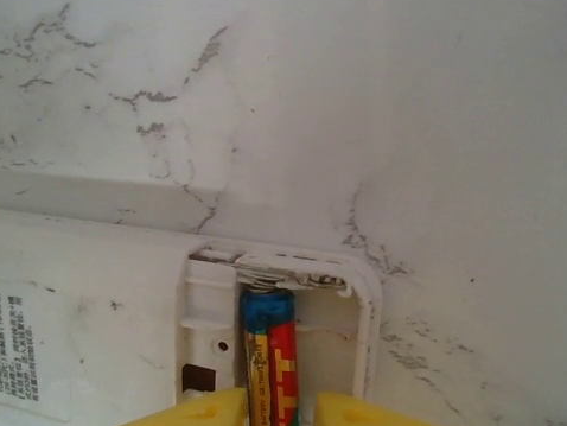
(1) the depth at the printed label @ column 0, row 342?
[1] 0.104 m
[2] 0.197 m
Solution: 1
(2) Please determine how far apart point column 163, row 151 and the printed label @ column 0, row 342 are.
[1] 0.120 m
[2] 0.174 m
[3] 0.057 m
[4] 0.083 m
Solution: 3
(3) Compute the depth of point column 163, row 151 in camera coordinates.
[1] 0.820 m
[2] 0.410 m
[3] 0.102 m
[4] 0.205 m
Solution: 3
